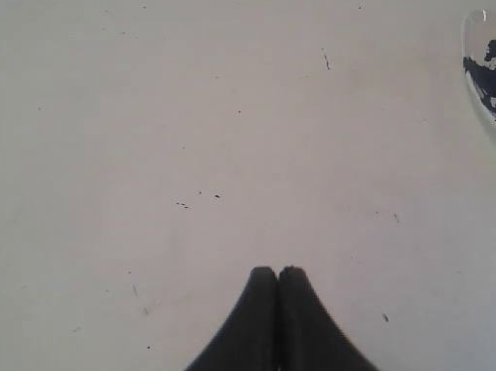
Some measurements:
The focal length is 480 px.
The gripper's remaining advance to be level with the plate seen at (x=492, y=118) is 28.1 cm.
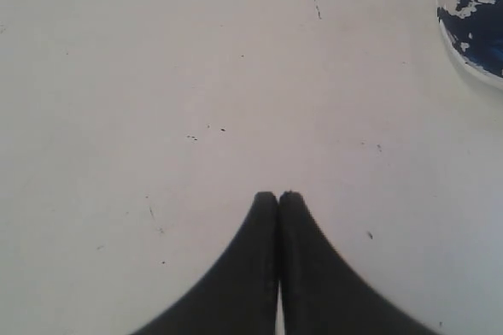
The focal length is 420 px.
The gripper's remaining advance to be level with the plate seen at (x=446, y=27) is 33.3 cm.
